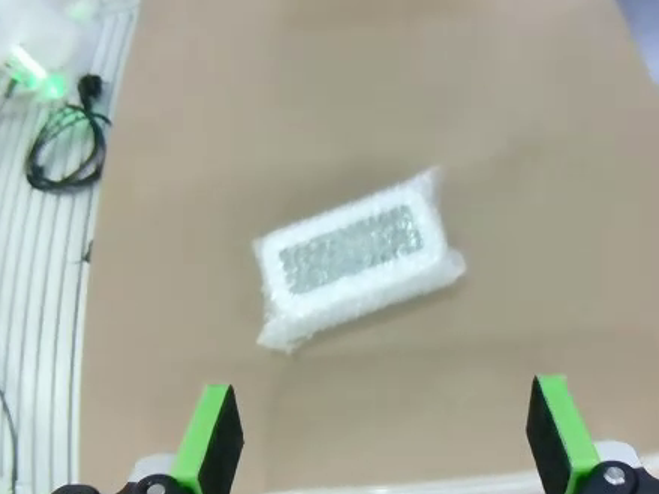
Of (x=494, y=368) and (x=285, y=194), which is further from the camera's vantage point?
(x=285, y=194)

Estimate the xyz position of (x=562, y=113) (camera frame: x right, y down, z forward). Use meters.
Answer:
(0.227, -0.132, 0.495)

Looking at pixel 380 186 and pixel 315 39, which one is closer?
pixel 380 186

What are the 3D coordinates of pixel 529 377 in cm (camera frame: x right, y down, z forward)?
(15.9, 10.6, 41.0)

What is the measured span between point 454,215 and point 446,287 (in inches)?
2.66

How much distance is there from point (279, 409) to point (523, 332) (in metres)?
0.209

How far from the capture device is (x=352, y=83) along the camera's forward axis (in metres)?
0.548

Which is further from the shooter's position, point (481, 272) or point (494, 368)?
point (481, 272)

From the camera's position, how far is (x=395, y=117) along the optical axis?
523 mm

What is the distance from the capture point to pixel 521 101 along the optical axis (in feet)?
1.661

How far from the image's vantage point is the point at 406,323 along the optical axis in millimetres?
446

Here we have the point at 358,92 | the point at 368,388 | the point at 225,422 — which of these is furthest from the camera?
the point at 358,92

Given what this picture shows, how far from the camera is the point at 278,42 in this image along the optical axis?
1.925 ft

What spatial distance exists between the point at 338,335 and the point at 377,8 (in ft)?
1.225

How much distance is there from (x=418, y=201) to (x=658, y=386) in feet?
0.834

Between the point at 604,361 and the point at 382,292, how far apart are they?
194 millimetres

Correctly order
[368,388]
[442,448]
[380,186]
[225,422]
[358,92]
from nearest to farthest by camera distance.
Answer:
[225,422] → [442,448] → [368,388] → [380,186] → [358,92]

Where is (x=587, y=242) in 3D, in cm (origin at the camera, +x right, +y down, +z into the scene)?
(22.5, -0.4, 44.3)

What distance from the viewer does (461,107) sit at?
20.26 inches

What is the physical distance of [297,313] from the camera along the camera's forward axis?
40.9 centimetres

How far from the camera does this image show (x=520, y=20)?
54.7cm

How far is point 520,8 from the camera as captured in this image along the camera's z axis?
1.818ft

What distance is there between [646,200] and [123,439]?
0.523m
